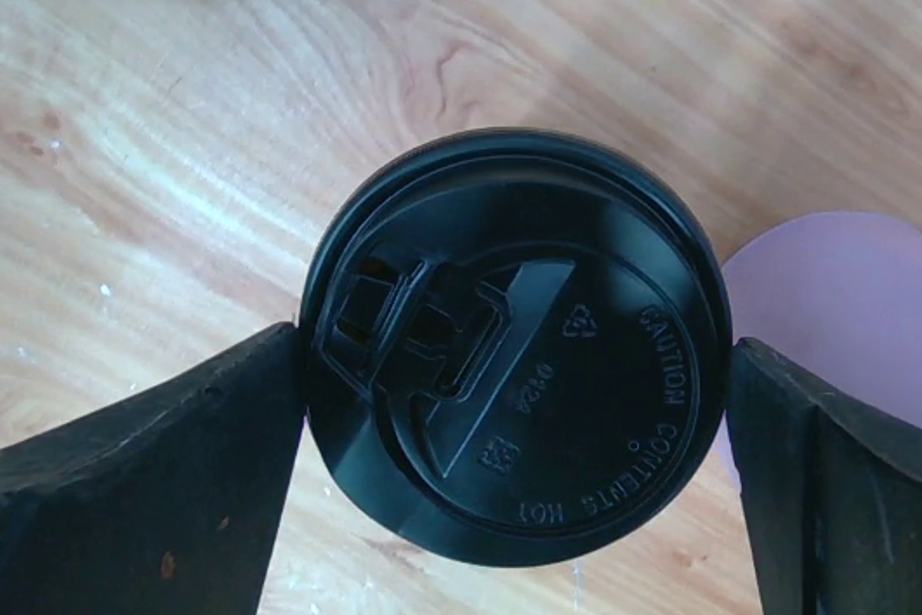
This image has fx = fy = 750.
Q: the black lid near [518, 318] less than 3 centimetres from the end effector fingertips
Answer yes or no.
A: Yes
